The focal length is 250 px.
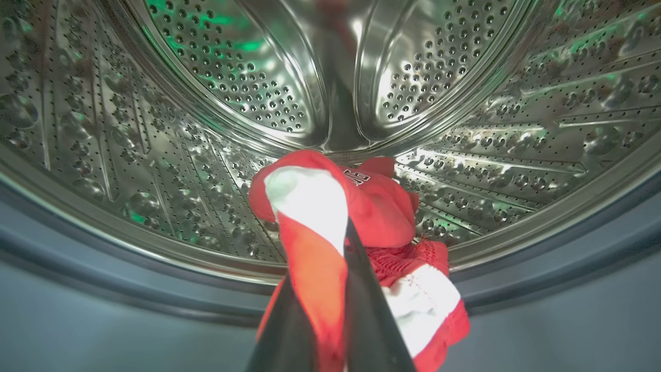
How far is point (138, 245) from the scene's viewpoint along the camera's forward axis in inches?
6.93

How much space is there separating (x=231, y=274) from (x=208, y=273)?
1.6 cm

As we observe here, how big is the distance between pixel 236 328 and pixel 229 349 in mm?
12

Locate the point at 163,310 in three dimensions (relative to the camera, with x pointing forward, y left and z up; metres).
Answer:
(0.157, 0.111, -0.072)

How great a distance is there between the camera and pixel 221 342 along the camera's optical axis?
0.15 m

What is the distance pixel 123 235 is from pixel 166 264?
3.7 cm

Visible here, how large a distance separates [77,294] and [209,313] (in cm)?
7.6

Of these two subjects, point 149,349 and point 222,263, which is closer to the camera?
point 149,349

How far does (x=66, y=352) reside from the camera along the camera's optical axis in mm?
120

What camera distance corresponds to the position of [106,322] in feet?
0.46

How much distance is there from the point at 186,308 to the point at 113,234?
7.6cm

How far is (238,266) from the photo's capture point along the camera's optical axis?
188 mm

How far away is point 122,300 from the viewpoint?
150 mm

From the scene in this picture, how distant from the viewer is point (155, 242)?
0.18 metres

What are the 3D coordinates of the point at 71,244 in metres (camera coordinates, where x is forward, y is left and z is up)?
(0.148, 0.167, -0.028)

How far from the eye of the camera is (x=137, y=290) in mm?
158

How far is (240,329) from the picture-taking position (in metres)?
0.16

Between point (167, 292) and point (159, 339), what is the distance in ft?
0.10

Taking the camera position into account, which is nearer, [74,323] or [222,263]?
[74,323]

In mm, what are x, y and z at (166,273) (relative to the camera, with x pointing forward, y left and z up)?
(173, 119, -52)
